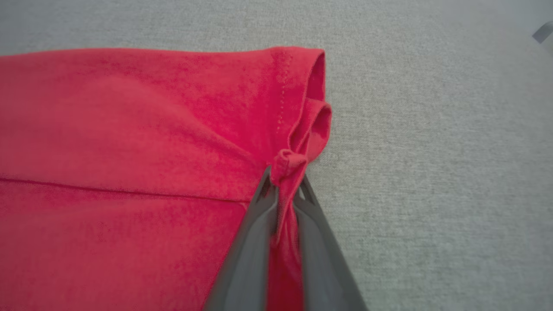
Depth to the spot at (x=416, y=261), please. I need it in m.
0.09 m.
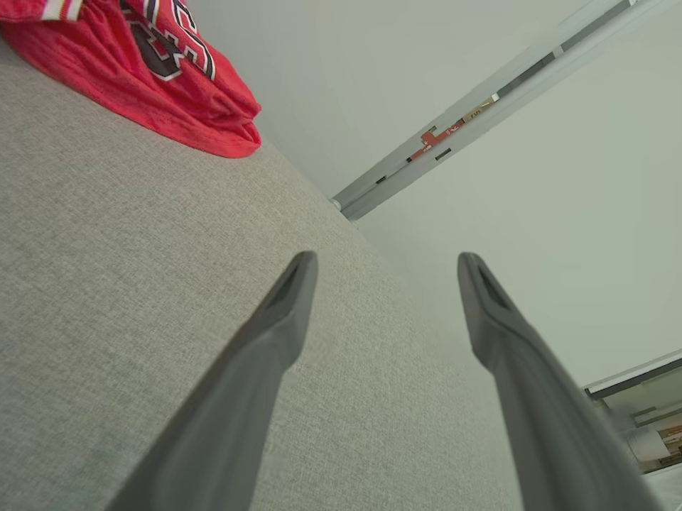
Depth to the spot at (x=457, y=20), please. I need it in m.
0.54 m.
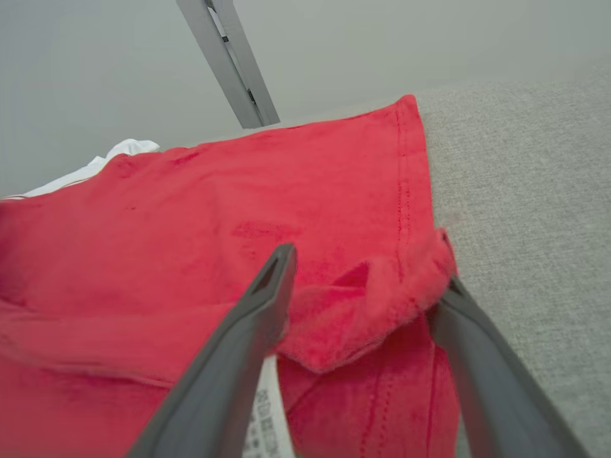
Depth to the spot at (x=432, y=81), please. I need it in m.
0.53 m.
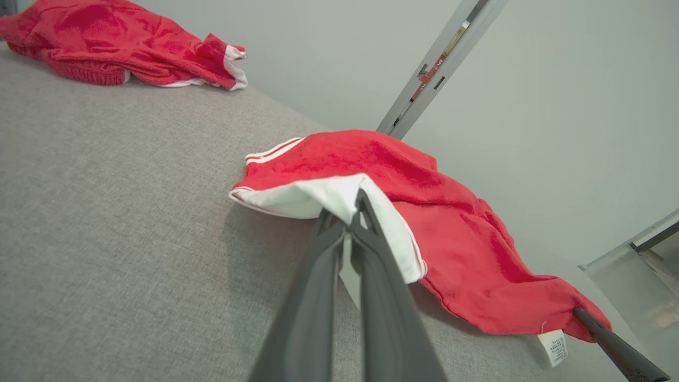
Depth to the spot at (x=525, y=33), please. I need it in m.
0.56 m.
